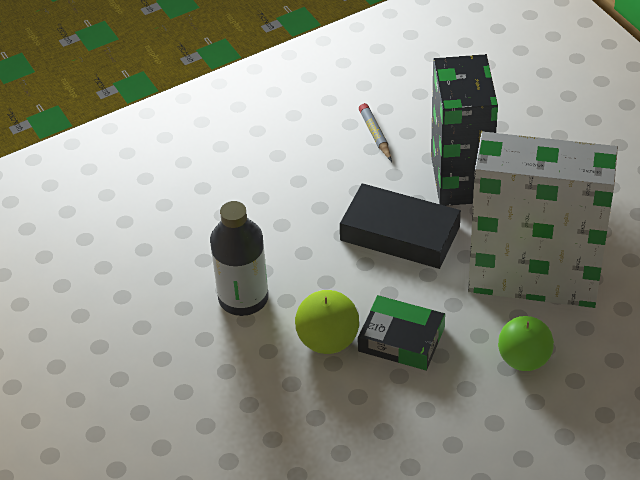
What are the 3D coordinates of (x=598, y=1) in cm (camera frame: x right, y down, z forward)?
(41.2, -35.3, 220.9)

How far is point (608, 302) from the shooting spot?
1785 millimetres

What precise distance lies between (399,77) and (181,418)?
0.625 metres

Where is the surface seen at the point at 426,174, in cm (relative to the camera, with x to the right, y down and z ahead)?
(13.8, -8.5, 193.9)

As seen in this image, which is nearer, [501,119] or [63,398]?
[63,398]

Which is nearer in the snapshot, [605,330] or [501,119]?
[605,330]

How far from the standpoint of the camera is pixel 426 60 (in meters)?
2.087

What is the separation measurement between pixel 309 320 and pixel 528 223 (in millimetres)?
272

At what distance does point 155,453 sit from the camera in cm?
166.6

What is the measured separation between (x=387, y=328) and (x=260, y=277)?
162mm

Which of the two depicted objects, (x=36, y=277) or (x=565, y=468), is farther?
(x=36, y=277)

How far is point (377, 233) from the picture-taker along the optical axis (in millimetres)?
1830

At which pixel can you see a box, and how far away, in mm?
(401, 332), 1731 mm

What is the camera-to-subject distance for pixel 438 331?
1736mm

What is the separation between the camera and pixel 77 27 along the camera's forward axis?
326.6cm

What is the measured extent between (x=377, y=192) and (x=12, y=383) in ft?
1.659

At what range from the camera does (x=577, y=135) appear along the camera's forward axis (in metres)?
1.977

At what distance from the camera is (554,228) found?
1691 millimetres
